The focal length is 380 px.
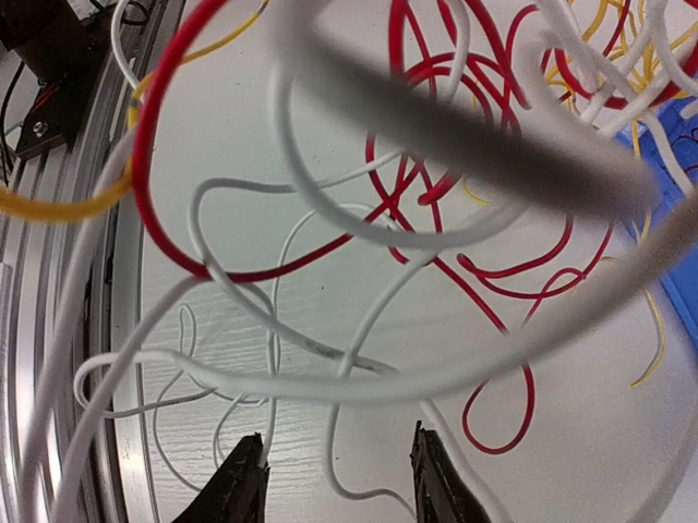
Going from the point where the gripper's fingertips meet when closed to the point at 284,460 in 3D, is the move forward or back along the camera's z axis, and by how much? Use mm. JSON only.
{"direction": "forward", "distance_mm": 65}

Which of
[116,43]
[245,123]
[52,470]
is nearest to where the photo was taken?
[52,470]

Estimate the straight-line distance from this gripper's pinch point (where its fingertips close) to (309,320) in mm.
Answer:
92

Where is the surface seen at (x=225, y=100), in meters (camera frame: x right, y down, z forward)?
(-0.081, -0.113, 0.238)

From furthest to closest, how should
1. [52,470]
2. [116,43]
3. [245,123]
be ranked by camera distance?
[116,43], [245,123], [52,470]

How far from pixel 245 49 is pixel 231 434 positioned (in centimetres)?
26.9

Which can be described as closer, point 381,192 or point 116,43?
point 381,192

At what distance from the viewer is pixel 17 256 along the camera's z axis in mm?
194

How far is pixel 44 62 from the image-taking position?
21.4 cm

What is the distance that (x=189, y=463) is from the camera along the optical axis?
0.523 feet

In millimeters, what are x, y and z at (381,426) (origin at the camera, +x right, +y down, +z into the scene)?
(18, 76, 161)

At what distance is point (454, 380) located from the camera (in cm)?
16.5

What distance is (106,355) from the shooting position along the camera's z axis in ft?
0.589

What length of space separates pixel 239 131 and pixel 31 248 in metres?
0.168

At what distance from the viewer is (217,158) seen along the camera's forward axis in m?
0.220

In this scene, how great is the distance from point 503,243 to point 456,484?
0.483 ft

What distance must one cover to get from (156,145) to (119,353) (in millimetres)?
141

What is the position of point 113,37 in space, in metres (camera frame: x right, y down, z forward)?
(-0.219, -0.217, 0.270)

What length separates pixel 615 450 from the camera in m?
0.142

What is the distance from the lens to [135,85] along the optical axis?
0.819 feet

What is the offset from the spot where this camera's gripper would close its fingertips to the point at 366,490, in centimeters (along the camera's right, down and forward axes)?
(1.2, 5.3, 5.7)

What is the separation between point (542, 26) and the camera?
25.1 cm

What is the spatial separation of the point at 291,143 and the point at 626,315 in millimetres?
221

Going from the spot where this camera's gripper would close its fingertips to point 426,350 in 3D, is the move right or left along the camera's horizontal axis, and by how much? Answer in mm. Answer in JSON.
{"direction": "right", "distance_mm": 41}

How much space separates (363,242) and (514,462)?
0.135 meters

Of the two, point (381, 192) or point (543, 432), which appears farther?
point (381, 192)

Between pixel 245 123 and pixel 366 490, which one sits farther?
pixel 245 123
